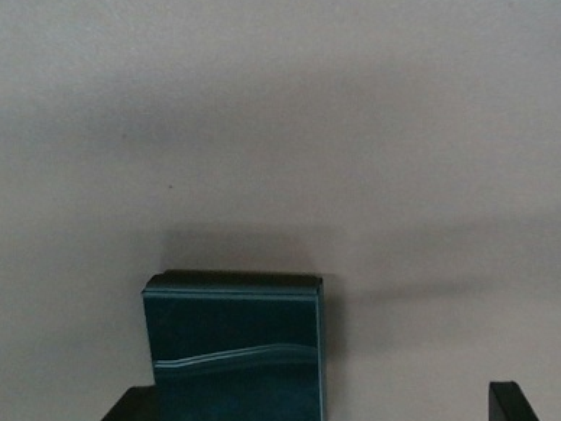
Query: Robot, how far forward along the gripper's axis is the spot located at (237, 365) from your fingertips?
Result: about 5.5cm
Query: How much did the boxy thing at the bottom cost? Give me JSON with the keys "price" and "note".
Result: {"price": null, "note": "can't tell from the photo"}
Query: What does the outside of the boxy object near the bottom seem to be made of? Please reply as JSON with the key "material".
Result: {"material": "shiny plastic or plastic wrap"}
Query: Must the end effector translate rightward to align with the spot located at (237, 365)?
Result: no
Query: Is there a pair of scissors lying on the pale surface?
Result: No, there isn't.
